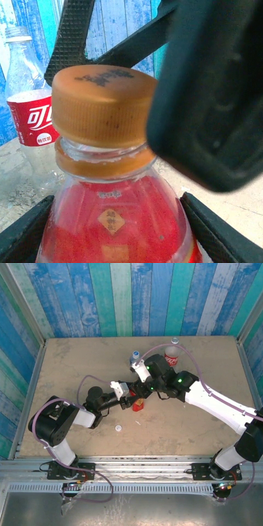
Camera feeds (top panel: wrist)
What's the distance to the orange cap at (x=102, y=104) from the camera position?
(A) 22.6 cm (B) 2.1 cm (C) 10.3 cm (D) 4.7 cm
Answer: (D)
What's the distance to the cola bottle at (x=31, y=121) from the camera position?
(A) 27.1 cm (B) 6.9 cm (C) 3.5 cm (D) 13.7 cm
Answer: (A)
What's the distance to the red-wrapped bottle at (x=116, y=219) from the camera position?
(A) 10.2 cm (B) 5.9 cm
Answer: (B)
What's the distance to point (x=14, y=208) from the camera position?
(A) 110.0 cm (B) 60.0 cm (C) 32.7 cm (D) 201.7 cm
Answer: (C)
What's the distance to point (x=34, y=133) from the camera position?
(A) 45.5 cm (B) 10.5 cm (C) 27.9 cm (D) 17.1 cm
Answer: (C)
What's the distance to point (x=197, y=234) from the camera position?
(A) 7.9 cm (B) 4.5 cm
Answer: (A)
